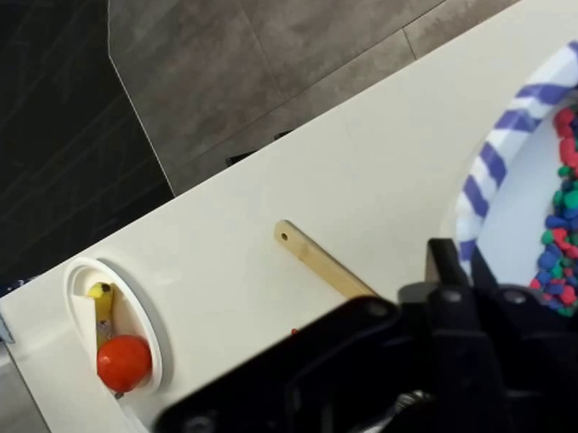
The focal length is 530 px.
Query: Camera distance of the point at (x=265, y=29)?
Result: Close to 167.6cm.
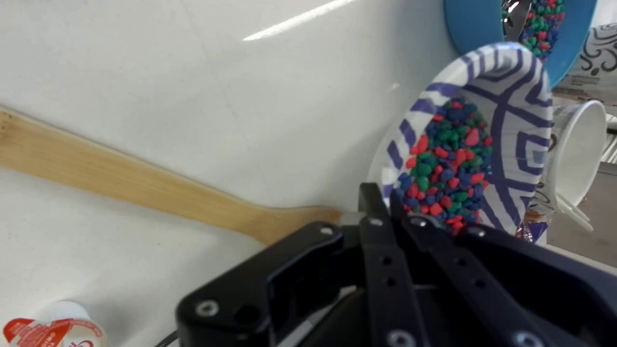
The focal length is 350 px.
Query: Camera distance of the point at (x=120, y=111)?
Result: Close to 18.4cm.
